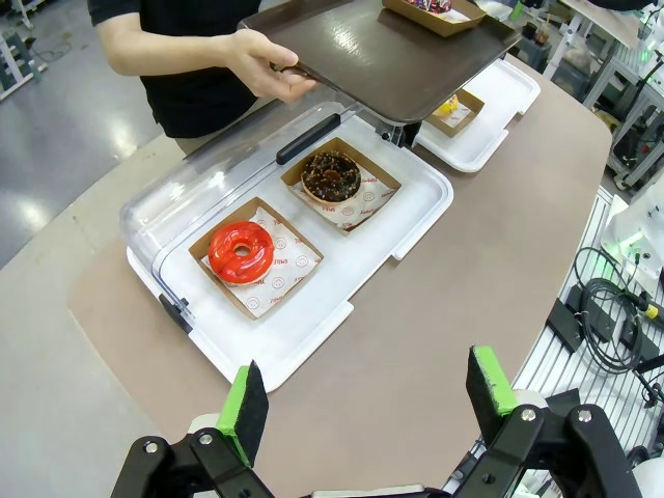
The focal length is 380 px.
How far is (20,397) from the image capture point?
3.633ft

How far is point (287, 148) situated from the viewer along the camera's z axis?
0.369m

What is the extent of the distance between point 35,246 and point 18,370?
0.609 meters

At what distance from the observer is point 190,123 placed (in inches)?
28.82

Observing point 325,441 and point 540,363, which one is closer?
point 325,441

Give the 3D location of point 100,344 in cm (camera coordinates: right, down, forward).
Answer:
(-32.9, 12.9, 45.4)

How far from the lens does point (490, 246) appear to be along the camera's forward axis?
1.916 feet

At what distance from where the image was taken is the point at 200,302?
0.491m

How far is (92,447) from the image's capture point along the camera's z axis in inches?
43.00

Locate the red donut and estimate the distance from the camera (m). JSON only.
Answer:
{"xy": [242, 251], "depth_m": 0.506}

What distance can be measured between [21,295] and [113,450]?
2.791 ft

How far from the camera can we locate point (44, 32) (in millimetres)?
2237

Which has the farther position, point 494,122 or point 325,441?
point 494,122

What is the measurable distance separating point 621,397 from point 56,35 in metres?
4.084

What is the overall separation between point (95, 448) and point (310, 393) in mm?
1213

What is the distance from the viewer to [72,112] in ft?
5.981

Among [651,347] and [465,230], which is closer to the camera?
[465,230]

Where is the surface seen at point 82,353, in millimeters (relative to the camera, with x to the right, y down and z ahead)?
(-1003, 398, 1247)
